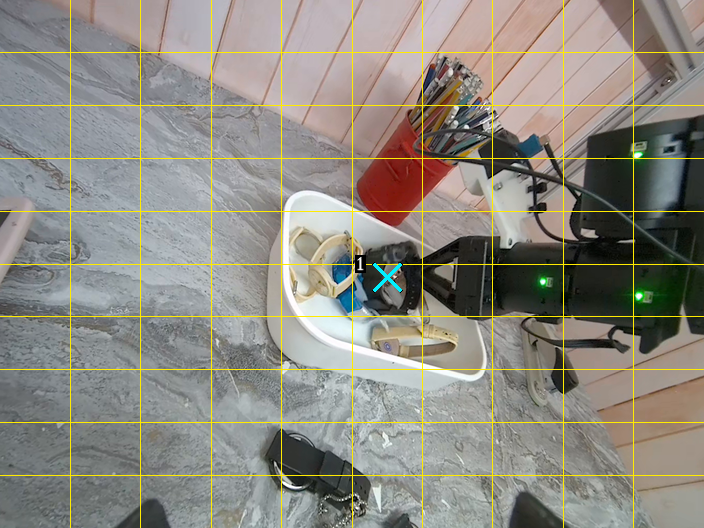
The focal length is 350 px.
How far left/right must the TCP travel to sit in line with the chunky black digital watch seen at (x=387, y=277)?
0.05 metres right.
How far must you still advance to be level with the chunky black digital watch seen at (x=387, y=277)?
Approximately 0.26 metres.
